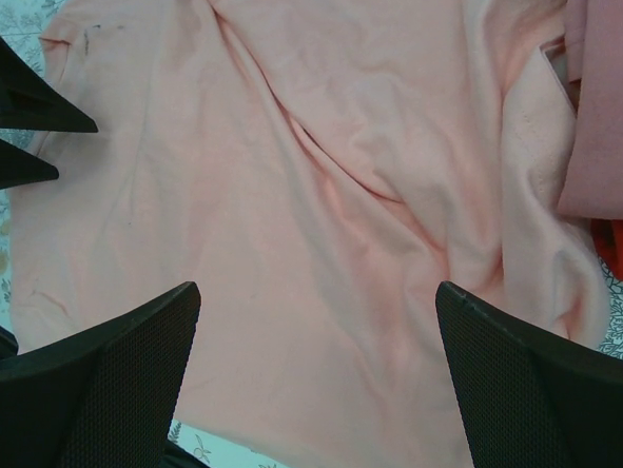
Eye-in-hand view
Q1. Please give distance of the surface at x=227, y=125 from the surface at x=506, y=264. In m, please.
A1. approximately 0.235 m

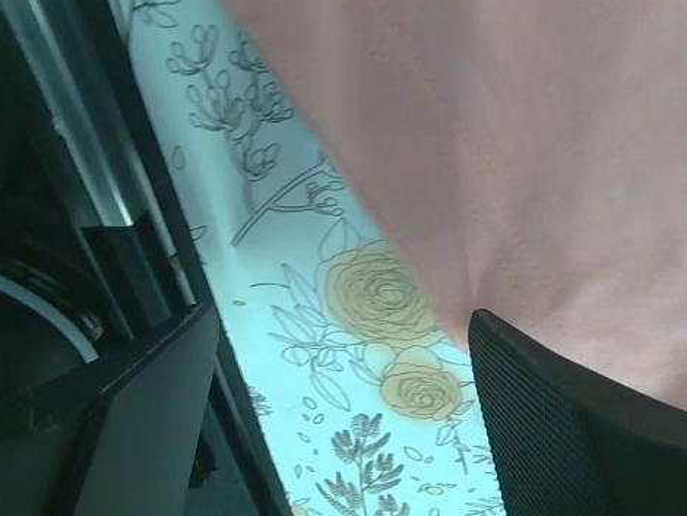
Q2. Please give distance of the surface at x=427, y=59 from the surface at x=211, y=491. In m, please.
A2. approximately 0.213 m

